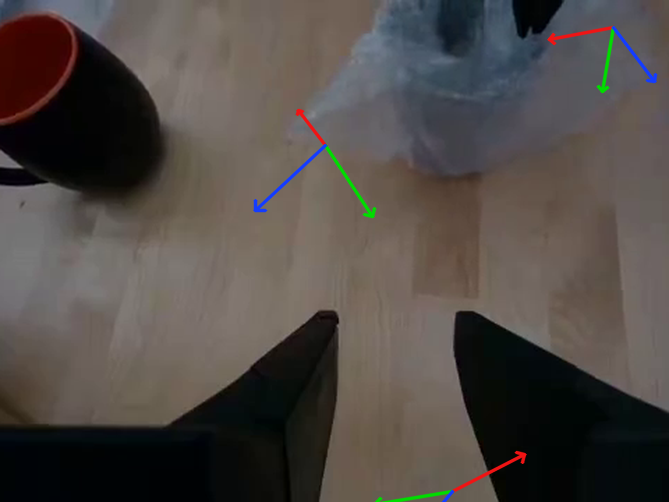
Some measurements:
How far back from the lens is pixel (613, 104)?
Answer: roughly 31.0 cm
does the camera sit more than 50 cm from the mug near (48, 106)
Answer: no
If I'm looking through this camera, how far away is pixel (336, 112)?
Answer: roughly 35.9 cm
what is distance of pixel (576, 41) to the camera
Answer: roughly 33.4 cm
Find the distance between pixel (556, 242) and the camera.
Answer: roughly 28.6 cm
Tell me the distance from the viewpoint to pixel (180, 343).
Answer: roughly 31.9 cm
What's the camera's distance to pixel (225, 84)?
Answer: roughly 39.4 cm
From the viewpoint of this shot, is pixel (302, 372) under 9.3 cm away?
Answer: yes
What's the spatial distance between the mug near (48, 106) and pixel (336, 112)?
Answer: roughly 19.5 cm
